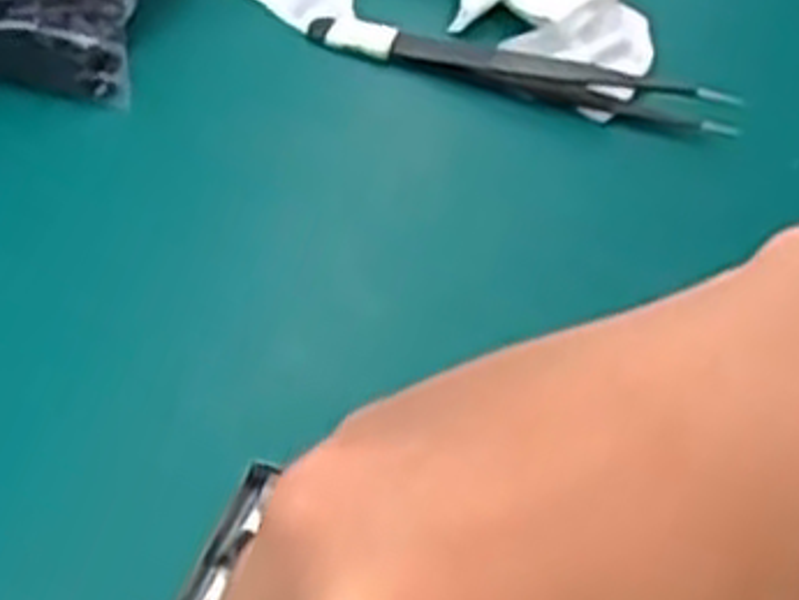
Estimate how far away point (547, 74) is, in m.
0.456
